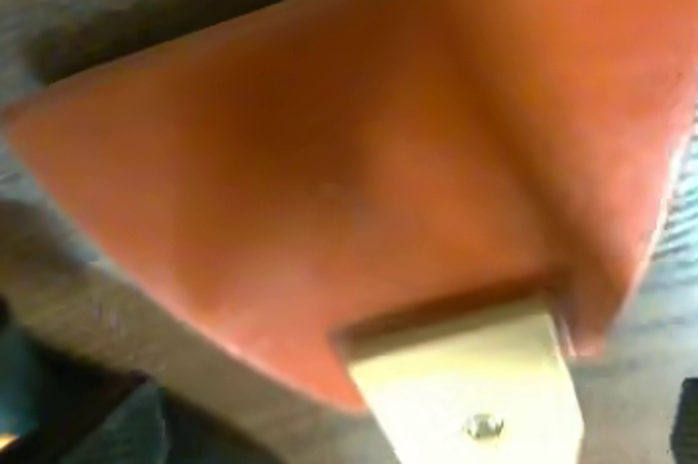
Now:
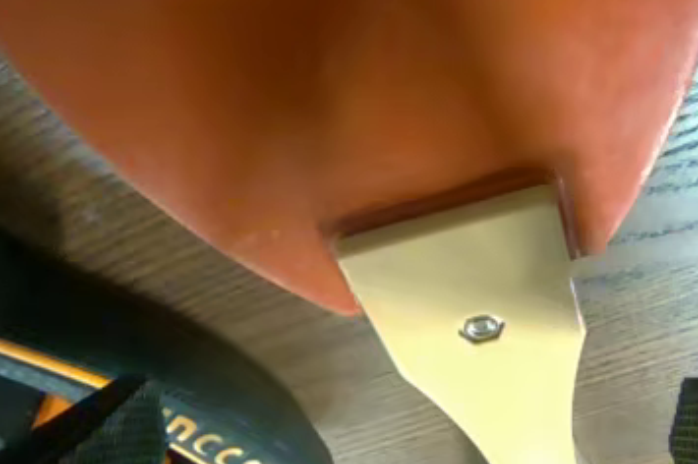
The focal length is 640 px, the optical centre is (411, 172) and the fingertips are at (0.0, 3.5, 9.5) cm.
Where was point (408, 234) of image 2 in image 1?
[412, 341]
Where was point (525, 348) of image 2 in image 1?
[527, 442]
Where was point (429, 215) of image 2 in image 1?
[432, 323]
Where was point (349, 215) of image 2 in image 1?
[355, 321]
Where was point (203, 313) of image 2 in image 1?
[217, 404]
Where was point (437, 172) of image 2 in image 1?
[439, 286]
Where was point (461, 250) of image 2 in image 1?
[462, 354]
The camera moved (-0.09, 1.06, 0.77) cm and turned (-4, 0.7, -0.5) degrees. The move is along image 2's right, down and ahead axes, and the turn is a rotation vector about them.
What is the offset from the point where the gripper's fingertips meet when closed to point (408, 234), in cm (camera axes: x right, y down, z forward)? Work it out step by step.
Same point in image 1: (412, 341)
Lens distortion: small
Without the rotation = (412, 341) rotated by (4, -0.7, 0.5) degrees = (403, 294)
Disparity in y = 294 - 234 = 60 px
Pixels from centre = 294 - 172 = 122 px
Depth = (focal length × move down - pixels from centre × move ahead) / disparity = (640 × 1.06 - 122 × 0.77) / 60 = (678.4 - 93.94) / 60 = 584.46 / 60 = 9.7 cm
Right of the camera = (x - centre x) × depth / focal length = (408 - 411) × 9.7 / 640 = 0.0 cm
Down from the camera = (y - centre y) × depth / focal length = (234 - 172) × 9.7 / 640 = 0.9 cm
From the fingertips = (right, down, depth) - fingertips = (0.0, 0.9, 9.7) - (0.0, 3.5, 9.5) = (0.0, -2.6, 0.2) cm
Between the fingers? no
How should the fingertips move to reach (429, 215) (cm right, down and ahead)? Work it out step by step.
Same point in image 1: (432, 323)
Lens distortion: small
Without the rotation = (432, 323) rotated by (4, -0.7, 0.5) degrees = (423, 277)
Disparity in y = 277 - 215 = 62 px
Pixels from centre = 277 - 172 = 105 px
Depth = (focal length × move down - pixels from centre × move ahead) / disparity = (640 × 1.06 - 105 × 0.77) / 62 = (678.4 - 80.85) / 62 = 597.55 / 62 = 9.6 cm
Right of the camera = (x - centre x) × depth / focal length = (429 - 411) × 9.6 / 640 = 0.3 cm
Down from the camera = (y - centre y) × depth / focal length = (215 - 172) × 9.6 / 640 = 0.6 cm
From the fingertips = (right, down, depth) - fingertips = (0.3, 0.6, 9.6) - (0.0, 3.5, 9.5) = (0.3, -2.9, 0.1) cm
Between the fingers? no
